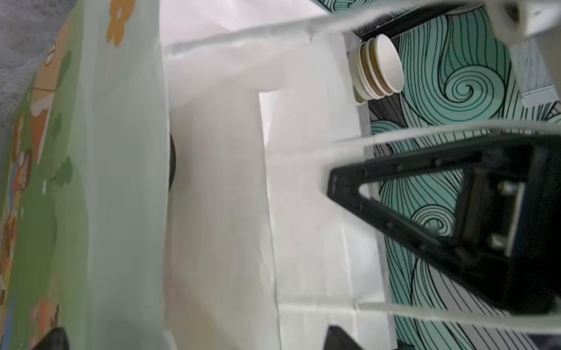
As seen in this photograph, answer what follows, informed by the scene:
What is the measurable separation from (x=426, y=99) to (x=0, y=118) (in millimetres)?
907

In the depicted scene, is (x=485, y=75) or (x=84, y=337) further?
(x=485, y=75)

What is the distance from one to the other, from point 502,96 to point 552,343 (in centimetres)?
82.3

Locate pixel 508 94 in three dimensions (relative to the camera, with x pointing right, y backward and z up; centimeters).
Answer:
(45.8, -83.4, 16.4)

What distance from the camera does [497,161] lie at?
14.6 centimetres

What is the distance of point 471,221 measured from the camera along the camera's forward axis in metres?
0.155

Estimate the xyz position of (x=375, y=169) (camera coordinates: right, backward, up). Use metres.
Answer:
(0.042, -0.175, 0.003)

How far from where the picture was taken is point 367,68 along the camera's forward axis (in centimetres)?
53.5

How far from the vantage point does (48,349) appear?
0.237 ft

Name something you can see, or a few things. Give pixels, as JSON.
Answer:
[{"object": "paper bag", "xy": [217, 151]}]

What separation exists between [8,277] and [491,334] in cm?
84.9

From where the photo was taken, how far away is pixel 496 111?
84.0cm

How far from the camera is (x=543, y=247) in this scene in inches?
5.55

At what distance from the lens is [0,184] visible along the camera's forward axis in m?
0.247

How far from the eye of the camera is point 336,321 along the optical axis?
23.6 cm

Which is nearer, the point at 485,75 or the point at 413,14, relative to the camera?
the point at 485,75

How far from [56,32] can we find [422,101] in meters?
0.845
